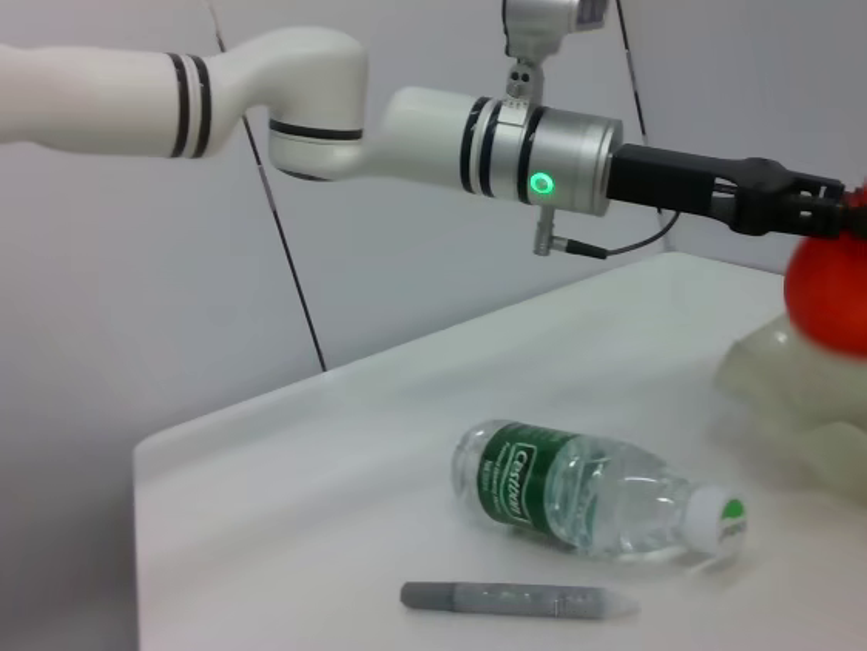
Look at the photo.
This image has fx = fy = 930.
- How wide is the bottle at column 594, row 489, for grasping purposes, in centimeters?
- Approximately 6.3 cm.
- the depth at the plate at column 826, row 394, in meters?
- About 0.595 m from the camera.
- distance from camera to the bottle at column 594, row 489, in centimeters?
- Approximately 48.4 cm.
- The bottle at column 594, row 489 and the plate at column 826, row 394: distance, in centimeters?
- 19.5 cm
